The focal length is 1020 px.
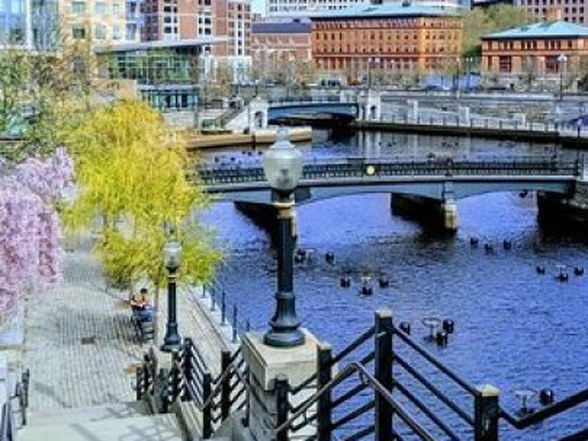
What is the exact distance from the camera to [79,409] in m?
17.5

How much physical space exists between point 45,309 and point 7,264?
11.0m

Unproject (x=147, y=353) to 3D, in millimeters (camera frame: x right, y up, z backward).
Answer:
(-2832, -2568, -20153)

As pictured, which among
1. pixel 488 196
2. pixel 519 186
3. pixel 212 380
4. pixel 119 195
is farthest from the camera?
pixel 488 196

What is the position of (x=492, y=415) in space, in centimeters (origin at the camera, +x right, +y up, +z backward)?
(99, -97, -506)

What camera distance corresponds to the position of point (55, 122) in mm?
41334

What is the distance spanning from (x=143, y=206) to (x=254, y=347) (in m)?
22.8

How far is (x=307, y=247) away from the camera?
43.7 meters

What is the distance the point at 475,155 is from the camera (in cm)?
6573

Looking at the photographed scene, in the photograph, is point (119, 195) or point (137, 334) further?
point (119, 195)

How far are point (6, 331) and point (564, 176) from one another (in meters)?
34.1

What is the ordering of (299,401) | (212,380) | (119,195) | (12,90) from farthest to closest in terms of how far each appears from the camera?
(12,90), (119,195), (212,380), (299,401)

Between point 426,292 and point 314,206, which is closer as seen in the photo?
point 426,292

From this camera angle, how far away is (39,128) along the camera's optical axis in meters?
37.7

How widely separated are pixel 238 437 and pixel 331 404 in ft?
8.39

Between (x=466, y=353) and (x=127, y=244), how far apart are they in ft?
32.0

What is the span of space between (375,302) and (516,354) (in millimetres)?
7236

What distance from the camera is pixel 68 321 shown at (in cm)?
2722

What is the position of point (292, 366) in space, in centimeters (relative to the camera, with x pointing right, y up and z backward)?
(-1, -121, -856)

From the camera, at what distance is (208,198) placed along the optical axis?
36.1 metres

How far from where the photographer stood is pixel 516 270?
39.1 metres

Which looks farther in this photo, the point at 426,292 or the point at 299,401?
the point at 426,292

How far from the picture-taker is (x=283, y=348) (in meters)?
8.71
